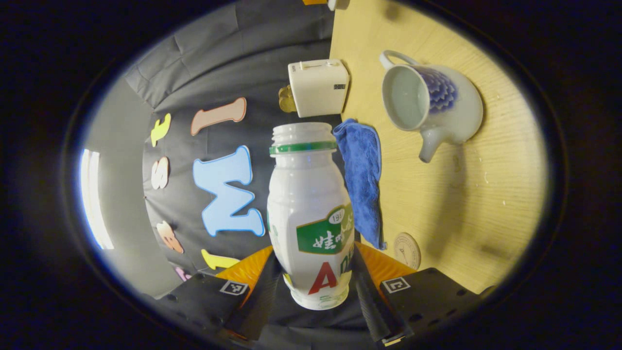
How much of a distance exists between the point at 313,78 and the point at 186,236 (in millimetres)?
859

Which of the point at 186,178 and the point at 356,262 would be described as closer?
the point at 356,262

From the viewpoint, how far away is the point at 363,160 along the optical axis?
1.049ft

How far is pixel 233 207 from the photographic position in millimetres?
503

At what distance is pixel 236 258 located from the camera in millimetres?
506

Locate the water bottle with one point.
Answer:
(311,213)

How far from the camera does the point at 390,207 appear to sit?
257mm

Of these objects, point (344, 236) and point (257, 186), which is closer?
point (344, 236)

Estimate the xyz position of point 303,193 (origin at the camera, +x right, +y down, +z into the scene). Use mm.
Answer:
(-4, 9, 76)

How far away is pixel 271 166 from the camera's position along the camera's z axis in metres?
0.502

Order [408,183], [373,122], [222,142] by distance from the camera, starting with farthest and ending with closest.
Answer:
1. [222,142]
2. [373,122]
3. [408,183]

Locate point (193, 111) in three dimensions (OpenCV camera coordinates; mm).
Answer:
(-524, -336, 482)

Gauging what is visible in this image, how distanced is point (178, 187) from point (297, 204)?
72.1 centimetres

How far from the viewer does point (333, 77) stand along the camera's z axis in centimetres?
28.5

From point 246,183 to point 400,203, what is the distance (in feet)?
1.504

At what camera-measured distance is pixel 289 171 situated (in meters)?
0.079

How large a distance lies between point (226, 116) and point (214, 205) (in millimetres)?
384

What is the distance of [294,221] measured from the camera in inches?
2.92
